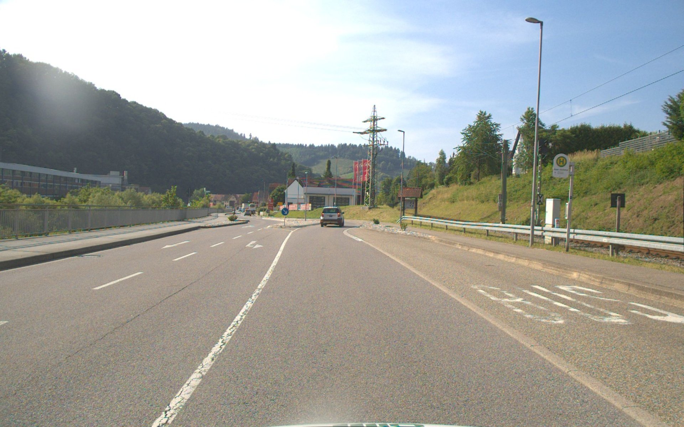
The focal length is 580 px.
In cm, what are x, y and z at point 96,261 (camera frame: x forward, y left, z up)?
(1558, 681, -134)

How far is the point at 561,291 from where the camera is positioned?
10.6 meters

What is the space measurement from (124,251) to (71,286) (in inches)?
346

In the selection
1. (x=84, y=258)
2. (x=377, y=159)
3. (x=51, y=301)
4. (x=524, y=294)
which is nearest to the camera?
(x=51, y=301)

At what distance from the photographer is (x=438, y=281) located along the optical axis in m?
11.7

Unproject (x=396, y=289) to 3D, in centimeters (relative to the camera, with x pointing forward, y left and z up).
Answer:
(1079, -92, -143)

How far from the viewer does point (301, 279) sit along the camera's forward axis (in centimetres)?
1216

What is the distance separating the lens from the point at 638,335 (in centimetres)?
704

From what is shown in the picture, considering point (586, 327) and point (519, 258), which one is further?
point (519, 258)

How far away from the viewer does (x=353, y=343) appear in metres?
6.50

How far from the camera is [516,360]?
232 inches

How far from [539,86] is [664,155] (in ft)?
65.1

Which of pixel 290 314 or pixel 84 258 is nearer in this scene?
pixel 290 314

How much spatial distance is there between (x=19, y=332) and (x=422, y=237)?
2225 cm

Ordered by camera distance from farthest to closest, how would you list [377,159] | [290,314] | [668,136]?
1. [377,159]
2. [668,136]
3. [290,314]

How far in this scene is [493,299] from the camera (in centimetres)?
959

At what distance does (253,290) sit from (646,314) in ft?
21.1

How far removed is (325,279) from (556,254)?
25.3 feet

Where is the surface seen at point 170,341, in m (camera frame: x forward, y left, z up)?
(6.61, 2.04, -1.43)

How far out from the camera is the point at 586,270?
12.6 metres

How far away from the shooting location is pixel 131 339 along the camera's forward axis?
662 cm

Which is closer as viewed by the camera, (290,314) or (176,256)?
(290,314)

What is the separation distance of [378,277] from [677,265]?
7292mm
